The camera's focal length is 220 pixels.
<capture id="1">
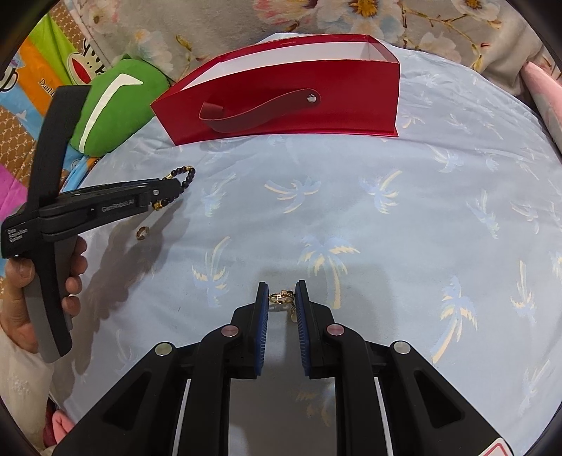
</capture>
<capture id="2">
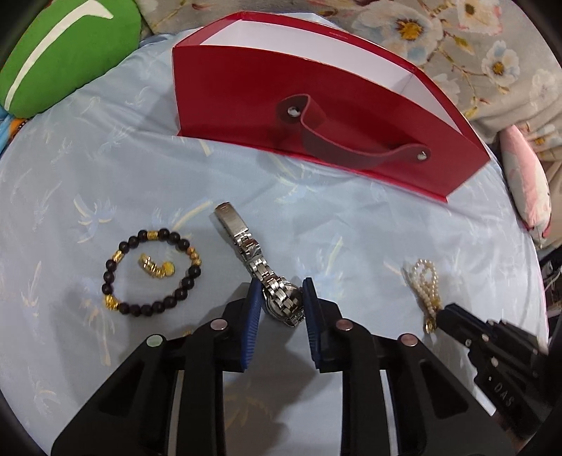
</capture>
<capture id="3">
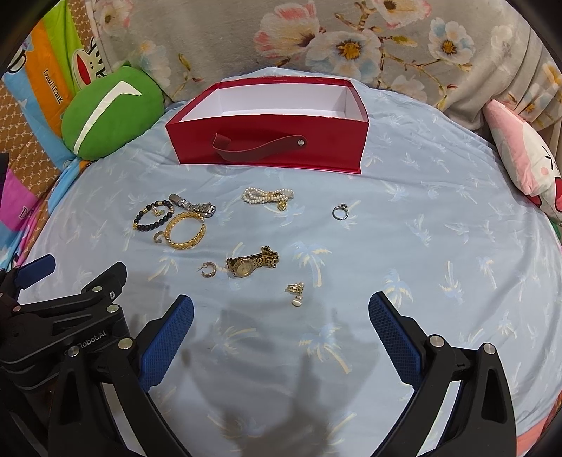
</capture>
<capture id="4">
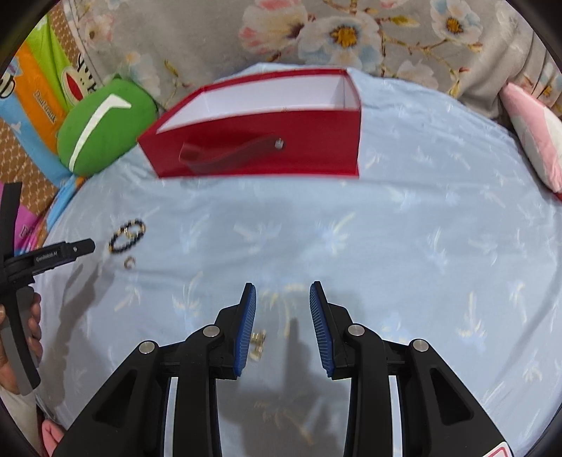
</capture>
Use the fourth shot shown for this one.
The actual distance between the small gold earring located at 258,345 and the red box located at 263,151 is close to 21.0 cm.
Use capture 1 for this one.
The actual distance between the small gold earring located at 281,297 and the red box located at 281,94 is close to 19.6 cm.
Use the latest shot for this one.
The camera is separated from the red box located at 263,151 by 24.9 cm.
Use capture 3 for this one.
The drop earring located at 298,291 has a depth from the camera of 21.2 cm.
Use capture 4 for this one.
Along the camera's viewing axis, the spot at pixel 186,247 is 22.7 cm out.
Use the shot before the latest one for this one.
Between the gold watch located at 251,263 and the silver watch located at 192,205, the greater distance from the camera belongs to the silver watch.
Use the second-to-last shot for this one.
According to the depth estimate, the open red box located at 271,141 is 30.4 cm from the camera.
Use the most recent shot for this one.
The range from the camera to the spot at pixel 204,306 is 18.1 cm.
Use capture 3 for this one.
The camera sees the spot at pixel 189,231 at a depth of 26.6 cm.
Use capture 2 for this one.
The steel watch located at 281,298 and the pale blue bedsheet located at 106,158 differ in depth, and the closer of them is the steel watch.
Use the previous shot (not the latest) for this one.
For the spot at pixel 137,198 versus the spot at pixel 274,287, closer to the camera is the spot at pixel 274,287.
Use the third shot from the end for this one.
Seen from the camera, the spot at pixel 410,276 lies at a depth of 15.6 cm.
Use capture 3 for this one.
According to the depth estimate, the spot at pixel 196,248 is 24.9 cm from the camera.
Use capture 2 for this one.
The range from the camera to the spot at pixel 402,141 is 15.8 cm.
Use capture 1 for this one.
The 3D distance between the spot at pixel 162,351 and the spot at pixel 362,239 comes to 14.0 cm.
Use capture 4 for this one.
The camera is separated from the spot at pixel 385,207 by 21.9 cm.
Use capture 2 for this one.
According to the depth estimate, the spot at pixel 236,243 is 13.6 cm from the camera.
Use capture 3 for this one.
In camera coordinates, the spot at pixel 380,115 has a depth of 44.5 cm.
